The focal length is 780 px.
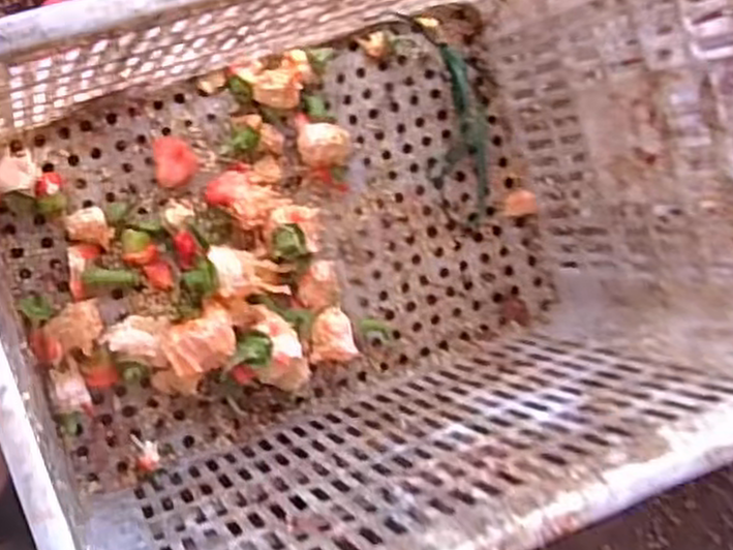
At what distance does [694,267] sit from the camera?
2.176 ft

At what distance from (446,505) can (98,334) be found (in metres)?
0.291

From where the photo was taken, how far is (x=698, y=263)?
2.164 feet

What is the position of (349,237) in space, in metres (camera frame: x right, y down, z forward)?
(-0.021, -0.035, 0.722)

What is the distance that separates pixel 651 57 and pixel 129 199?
0.405m

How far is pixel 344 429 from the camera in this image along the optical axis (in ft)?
2.201

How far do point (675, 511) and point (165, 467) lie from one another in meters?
0.501

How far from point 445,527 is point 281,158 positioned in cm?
33.1

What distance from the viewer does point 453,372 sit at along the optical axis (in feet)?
2.411

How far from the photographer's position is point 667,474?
1.676 feet

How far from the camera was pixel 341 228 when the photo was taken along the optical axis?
2.352 ft

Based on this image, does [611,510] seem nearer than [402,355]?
Yes

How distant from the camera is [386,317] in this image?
73.7 cm

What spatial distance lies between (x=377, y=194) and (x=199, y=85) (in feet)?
0.611

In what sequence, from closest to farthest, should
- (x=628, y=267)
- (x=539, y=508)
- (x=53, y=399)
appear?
(x=539, y=508)
(x=53, y=399)
(x=628, y=267)

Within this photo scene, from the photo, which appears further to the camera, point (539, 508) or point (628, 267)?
point (628, 267)

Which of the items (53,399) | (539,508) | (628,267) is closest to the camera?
(539,508)

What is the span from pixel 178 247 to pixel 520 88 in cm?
31.6

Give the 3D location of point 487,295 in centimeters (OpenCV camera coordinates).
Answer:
(9.8, 1.6, 75.7)

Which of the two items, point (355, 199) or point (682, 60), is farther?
point (355, 199)

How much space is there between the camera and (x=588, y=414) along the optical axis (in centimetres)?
59.8

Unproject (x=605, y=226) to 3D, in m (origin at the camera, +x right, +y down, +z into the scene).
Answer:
(0.183, -0.042, 0.711)

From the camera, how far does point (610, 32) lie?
643 mm
